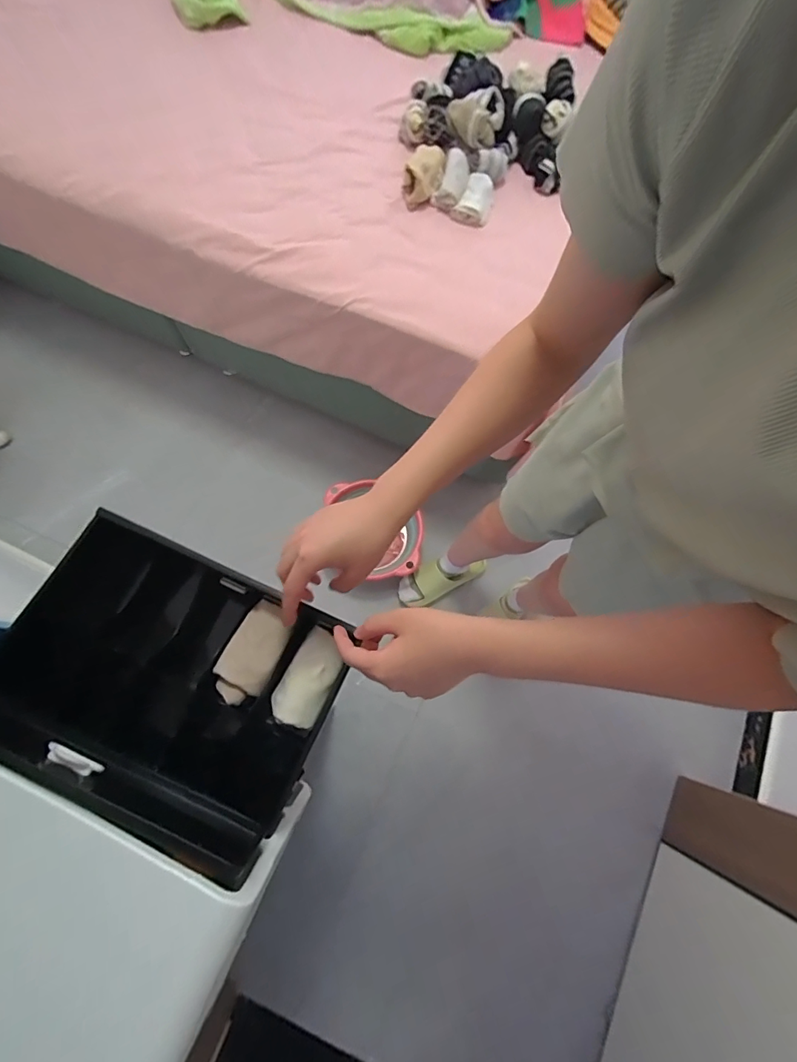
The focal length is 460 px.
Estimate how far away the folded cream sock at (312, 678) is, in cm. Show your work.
Edge pixels: (329, 631), (281, 724)
Real size ≈ 10.8 cm
Size in the image = √((329 − 281)² + (724 − 631)²) = 105 px
Depth = focal length × real size / size in the image = 460 × 10.8 / 105 = 47.3 cm
